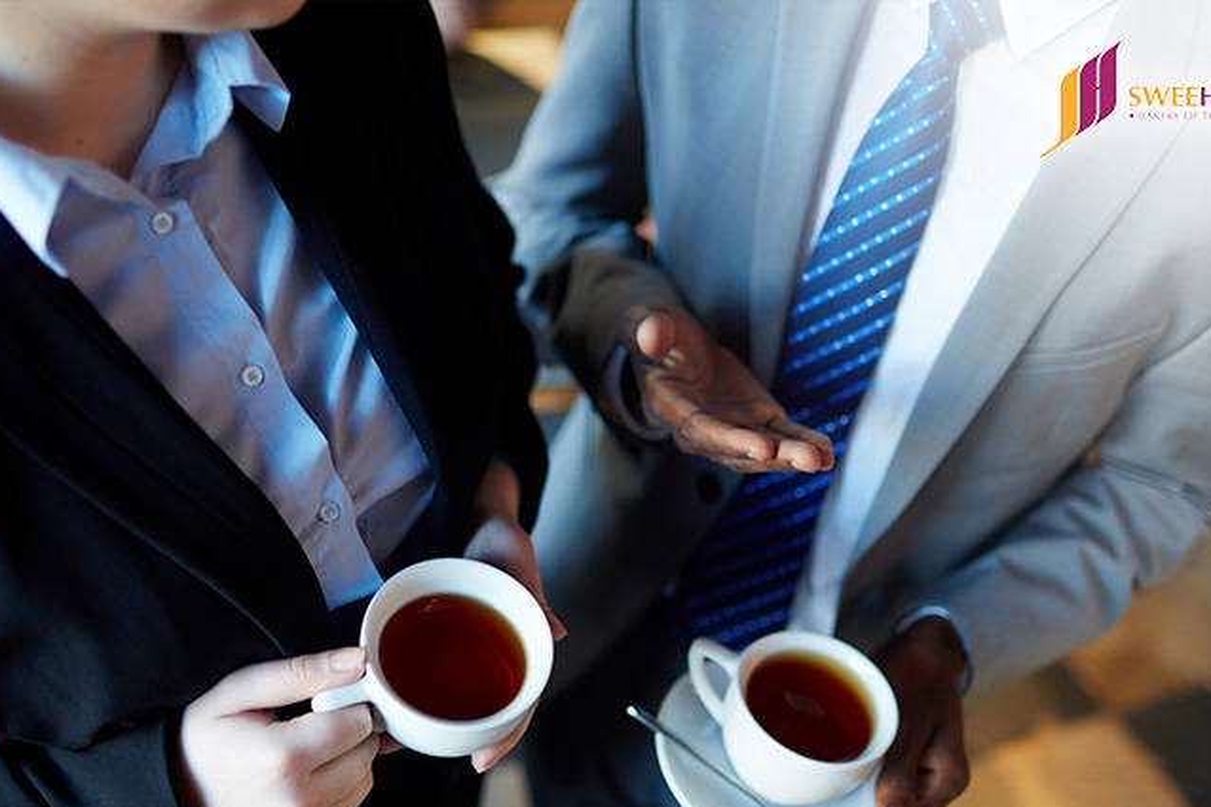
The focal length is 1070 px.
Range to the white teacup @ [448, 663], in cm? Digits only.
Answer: 47.4
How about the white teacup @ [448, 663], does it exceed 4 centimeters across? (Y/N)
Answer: Y
